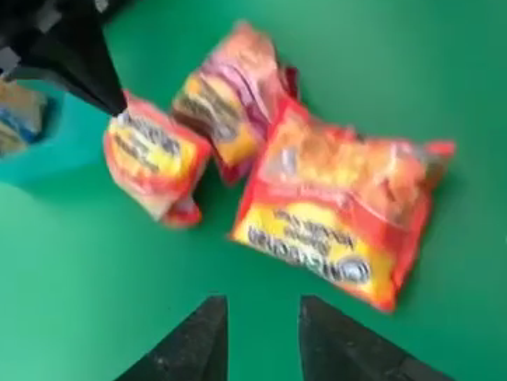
Operator: To back away from the teal bin at pixel (67, 147), should the gripper move toward the right or left side of the image?
1. right
2. left
Robot: 1. right
Operator: Would the orange packet at pixel (154, 151) sit on the right once the photo is rotated through 180 degrees?
1. yes
2. no
Robot: 1. yes
Operator: From the camera's view, which way should the gripper move to reach the orange packet at pixel (154, 151): left or right?
1. left
2. right
Robot: 1. left
